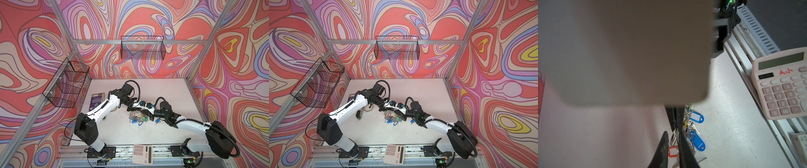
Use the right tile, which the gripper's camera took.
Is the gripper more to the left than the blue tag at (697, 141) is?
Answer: Yes.
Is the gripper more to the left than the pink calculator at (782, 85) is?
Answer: Yes.
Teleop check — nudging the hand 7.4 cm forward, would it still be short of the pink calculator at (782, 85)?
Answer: Yes.
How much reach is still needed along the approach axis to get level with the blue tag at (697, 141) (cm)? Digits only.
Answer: 9.1
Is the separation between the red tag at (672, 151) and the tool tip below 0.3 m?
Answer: Yes.
